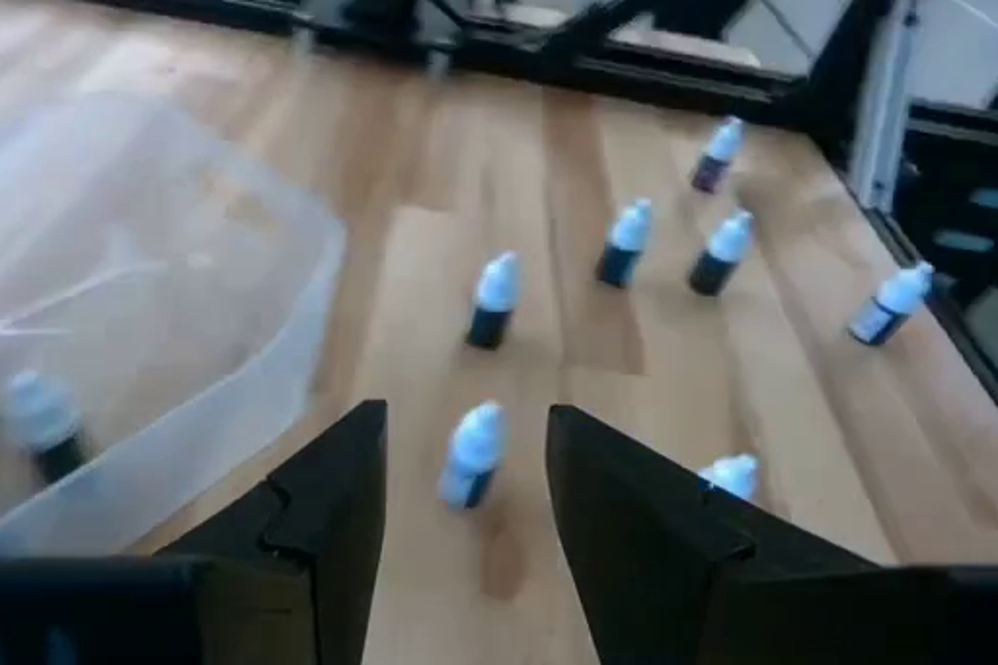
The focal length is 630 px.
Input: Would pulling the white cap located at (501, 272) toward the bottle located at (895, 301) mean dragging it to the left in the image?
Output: no
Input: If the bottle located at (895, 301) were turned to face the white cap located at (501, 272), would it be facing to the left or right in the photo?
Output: left
